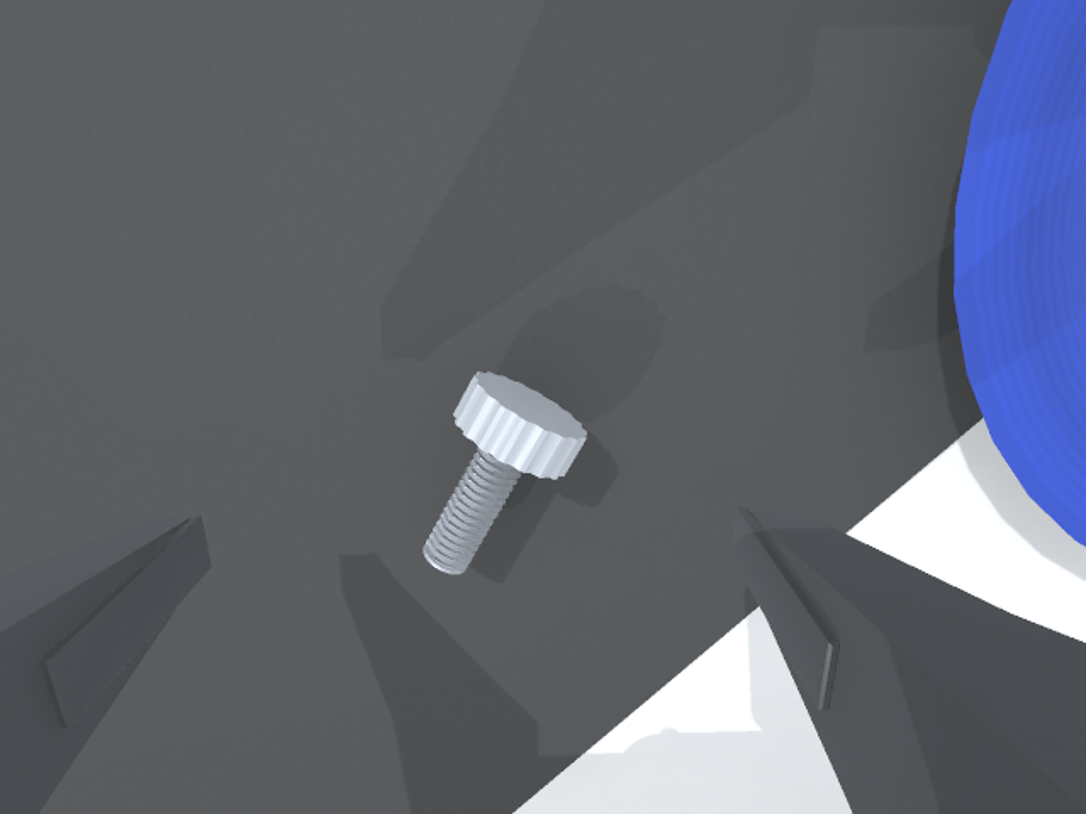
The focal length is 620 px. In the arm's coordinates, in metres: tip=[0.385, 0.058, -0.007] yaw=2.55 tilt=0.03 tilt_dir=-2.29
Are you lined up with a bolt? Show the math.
Bolt: pixel (515, 440)
Spot straight below the gripper: (480, 489)
Offset right in the picture: about 0.007 m
Offset up in the picture: about 0.013 m
Picture right, in the arm's axes = (cos(yaw), sin(yaw)) = (cos(2.55), sin(2.55)) = (-0.830, 0.558)
Picture up, in the arm's axes = (-sin(yaw), cos(yaw)) = (-0.558, -0.830)
Move = offset right * picture right + offset up * picture up = 0.007 * (-0.830, 0.558) + 0.013 * (-0.558, -0.830) = (-0.013, -0.007) m
Goal = tip + move = (0.385, 0.058) + (-0.013, -0.007) = (0.372, 0.051) m
Length of the move = sqrt((-0.013)^2 + (-0.007)^2) = 0.015 m
Lined up (within 0.02 m)? 0.015 < 0.02, so yes
